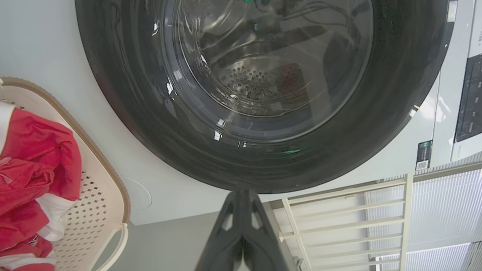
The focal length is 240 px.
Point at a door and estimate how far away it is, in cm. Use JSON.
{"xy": [129, 105], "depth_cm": 38.2}
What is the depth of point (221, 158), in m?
0.431
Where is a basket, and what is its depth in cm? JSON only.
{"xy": [114, 214], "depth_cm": 43.6}
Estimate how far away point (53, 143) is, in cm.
35.0
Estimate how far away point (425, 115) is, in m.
0.379
